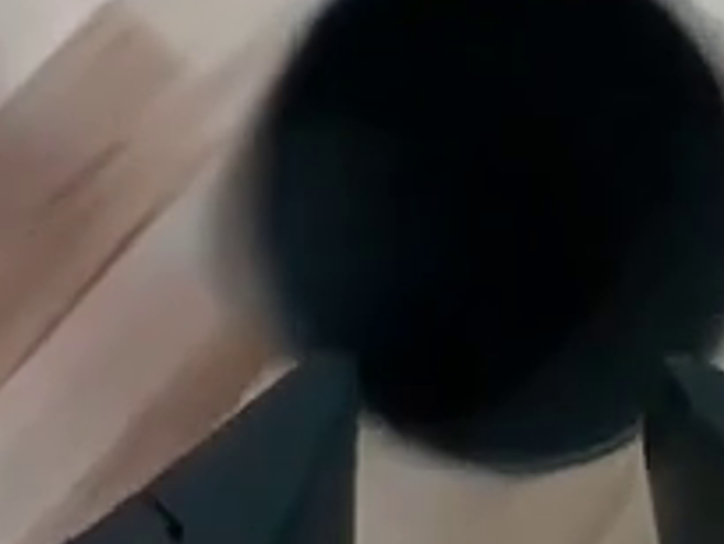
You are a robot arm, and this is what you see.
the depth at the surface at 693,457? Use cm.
approximately 9.1cm
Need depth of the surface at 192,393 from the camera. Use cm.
approximately 27.9cm
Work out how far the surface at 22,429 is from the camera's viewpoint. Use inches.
approximately 10.6in
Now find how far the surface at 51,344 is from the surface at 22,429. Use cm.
approximately 2.0cm
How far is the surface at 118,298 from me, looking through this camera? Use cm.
approximately 27.5cm
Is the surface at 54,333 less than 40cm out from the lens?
yes
